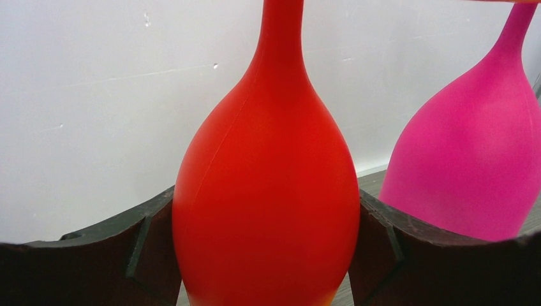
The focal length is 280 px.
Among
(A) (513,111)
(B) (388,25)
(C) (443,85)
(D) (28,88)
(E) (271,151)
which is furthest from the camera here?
(C) (443,85)

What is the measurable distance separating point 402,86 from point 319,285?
1.531 ft

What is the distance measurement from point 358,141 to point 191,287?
0.45m

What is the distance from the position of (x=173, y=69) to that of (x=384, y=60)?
319mm

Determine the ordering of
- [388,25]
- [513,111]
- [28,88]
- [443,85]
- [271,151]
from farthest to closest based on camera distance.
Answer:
[443,85]
[388,25]
[28,88]
[513,111]
[271,151]

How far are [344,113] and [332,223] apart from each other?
396 millimetres

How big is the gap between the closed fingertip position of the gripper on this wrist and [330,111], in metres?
0.33

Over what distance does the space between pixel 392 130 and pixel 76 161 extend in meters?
0.51

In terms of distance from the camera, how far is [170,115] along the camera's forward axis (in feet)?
1.19

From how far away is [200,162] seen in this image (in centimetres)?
8.7

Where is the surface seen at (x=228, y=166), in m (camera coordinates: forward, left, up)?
(0.082, 0.012, -0.003)

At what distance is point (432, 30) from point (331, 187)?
1.552 ft

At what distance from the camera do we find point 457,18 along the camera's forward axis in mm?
440

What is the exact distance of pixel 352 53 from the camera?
1.342ft

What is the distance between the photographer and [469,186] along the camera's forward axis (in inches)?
6.20

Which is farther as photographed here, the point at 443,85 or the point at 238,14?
the point at 443,85

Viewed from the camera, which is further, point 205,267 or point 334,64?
point 334,64

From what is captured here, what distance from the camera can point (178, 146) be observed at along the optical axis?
1.279 feet

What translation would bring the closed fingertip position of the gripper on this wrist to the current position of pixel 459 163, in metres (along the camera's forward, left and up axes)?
(0.009, -0.112, 0.013)

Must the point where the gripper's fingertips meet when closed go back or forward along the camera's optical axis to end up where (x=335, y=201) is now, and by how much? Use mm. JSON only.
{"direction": "back", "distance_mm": 60}

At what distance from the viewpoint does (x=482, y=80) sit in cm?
15.3

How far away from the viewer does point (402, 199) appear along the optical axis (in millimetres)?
187

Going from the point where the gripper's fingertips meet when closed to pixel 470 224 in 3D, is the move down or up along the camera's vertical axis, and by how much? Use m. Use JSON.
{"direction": "down", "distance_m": 0.024}

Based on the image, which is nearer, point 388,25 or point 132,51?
point 132,51

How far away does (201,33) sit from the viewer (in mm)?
326

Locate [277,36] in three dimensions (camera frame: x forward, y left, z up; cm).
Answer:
(7.8, -0.2, 3.4)

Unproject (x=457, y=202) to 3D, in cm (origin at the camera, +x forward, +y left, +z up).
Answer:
(16.2, -11.1, -2.8)
